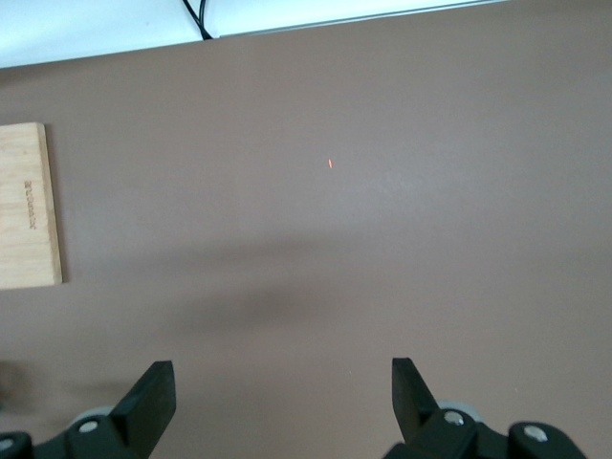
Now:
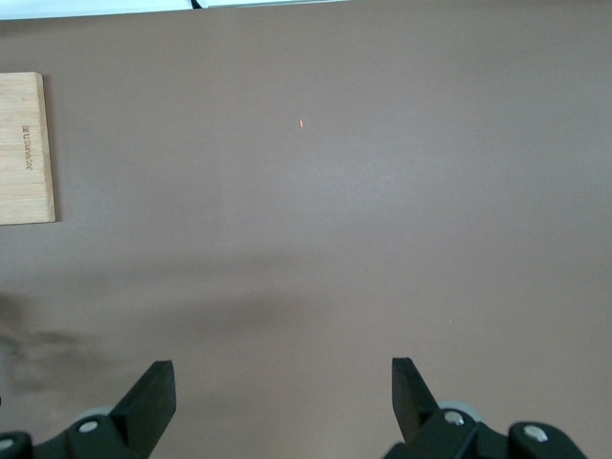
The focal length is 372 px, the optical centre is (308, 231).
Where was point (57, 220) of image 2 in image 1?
[65, 281]
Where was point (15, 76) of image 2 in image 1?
[16, 128]
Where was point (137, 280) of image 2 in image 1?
[152, 346]
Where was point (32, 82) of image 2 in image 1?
[33, 134]
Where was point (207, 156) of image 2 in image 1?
[224, 204]
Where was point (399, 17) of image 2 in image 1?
[440, 31]
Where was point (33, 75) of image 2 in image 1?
[35, 125]
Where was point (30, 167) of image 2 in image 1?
[33, 226]
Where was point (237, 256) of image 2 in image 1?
[262, 317]
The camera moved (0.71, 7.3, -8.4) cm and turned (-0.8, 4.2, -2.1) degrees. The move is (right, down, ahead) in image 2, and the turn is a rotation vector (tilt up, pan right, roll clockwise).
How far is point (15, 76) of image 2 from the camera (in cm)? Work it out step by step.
Match in image 1: (16, 128)
Lens distortion: small
Corrected for the turn = (16, 128) rotated by (0.8, -4.2, 2.1) degrees = (-28, 104)
Shift in x = -28 - 15 = -43 px
Pixels from centre = -28 - 308 = -336 px
Depth = (focal length × move right - pixels from centre × move ahead) / shift = (372 × 0.71 - (-336) × (-8.4)) / (-43) = (264.12 - 2822.4) / (-43) = -2558.28 / (-43) = 59.5 cm
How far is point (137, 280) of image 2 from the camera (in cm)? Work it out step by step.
Match in image 1: (152, 346)
Lens distortion: small
Corrected for the turn = (152, 346) rotated by (0.8, -4.2, 2.1) degrees = (115, 338)
Shift in y = 338 - 280 = 58 px
Pixels from centre = 338 - 231 = 107 px
Depth = (focal length × move down - pixels from centre × move ahead) / shift = (372 × 7.3 - 107 × (-8.4)) / 58 = (2715.6 - (-898.8)) / 58 = 3614.4 / 58 = 62.3 cm
